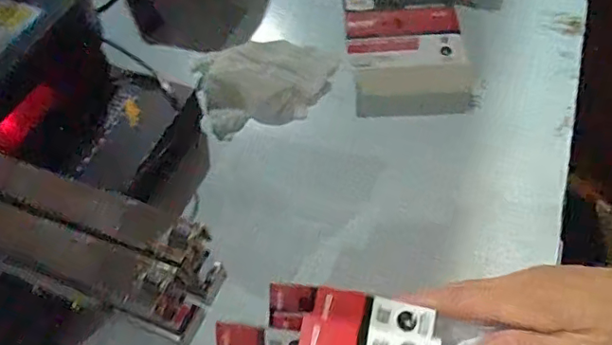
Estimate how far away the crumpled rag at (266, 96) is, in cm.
52.0
